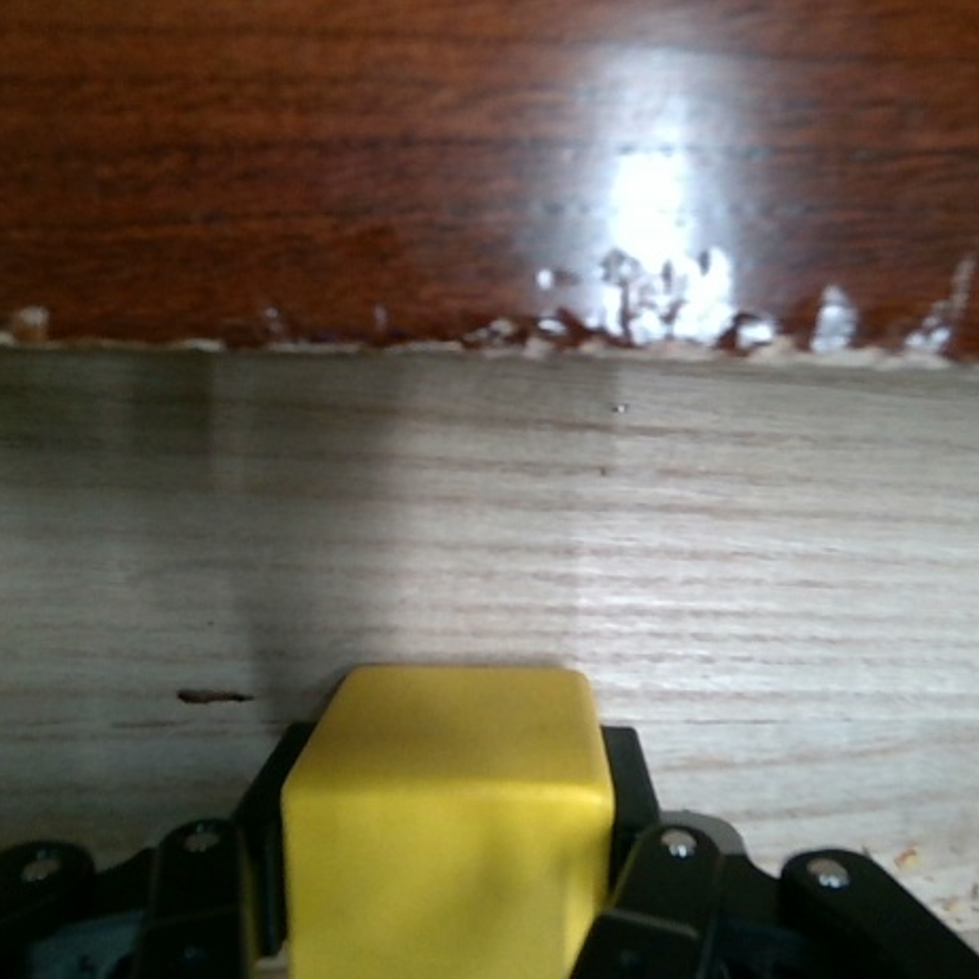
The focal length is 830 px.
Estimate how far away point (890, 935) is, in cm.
9.5
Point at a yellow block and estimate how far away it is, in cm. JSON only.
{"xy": [447, 803], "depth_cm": 12.5}
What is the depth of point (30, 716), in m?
0.16
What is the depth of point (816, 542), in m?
0.18
